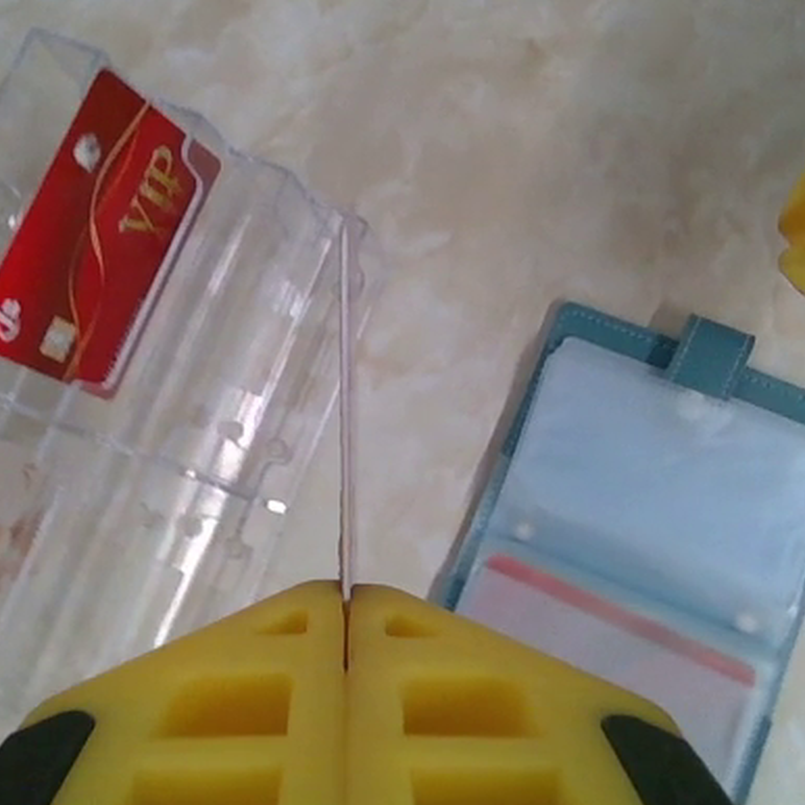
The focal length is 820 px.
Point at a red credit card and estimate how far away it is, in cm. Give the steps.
Pixel: (84, 230)
Endpoints: (35, 370), (153, 105)
Span in pixels = √((153 − 35)² + (370 − 105)²) = 290 px
Real span ≈ 8.5 cm
Depth = focal length × real span / span in pixels = 820 × 8.5 / 290 = 24.0 cm
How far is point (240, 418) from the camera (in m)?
0.296
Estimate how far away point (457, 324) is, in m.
0.294
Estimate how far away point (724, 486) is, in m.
0.258
